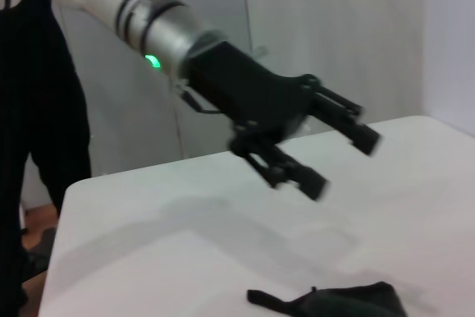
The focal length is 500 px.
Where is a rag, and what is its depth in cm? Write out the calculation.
Location: (335, 302)
Opposite edges: (247, 299), (399, 299)
Apparent size = 399 - 247 = 152 px
Actual size ≈ 12.8 cm
Depth = focal length * actual size / apparent size = 500 * 12.8 / 152 = 42.1 cm
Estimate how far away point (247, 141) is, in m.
0.38
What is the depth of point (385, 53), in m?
1.14
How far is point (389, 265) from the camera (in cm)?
47.4
